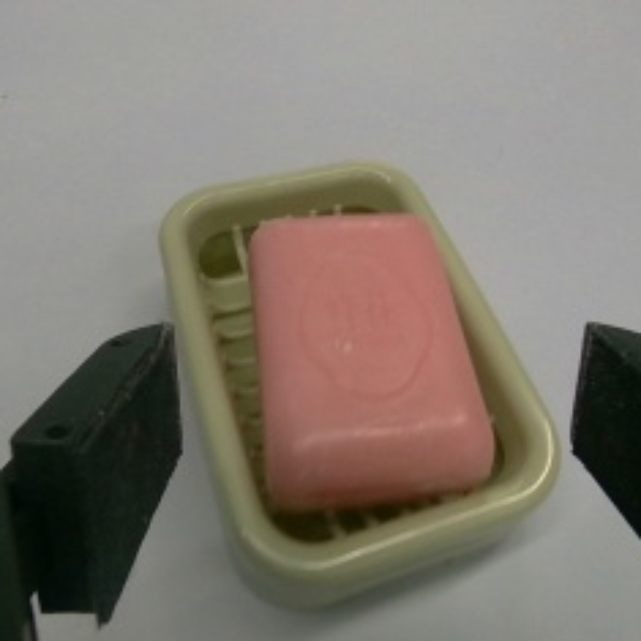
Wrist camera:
Prompt: Distance of the soap dish from the lens? Answer in a sentence.
Response: The photo places the soap dish at a depth of 12.9 centimetres.

Prompt: Planning a pinch grasp: is the soap dish narrower than the 4 centimetres finger gap?
Response: no

Prompt: Is the pink soap bar more than 3 centimetres in width?
Response: yes

Prompt: the depth at the pink soap bar? Answer in a sentence.
Response: The range from the camera to the pink soap bar is 13.4 centimetres.

Prompt: dist the pink soap bar at (x=375, y=424) to the soap dish at (x=312, y=557)? Reply in plain English.
Response: Straight-line distance, the pink soap bar at (x=375, y=424) to the soap dish at (x=312, y=557): 3.2 centimetres.

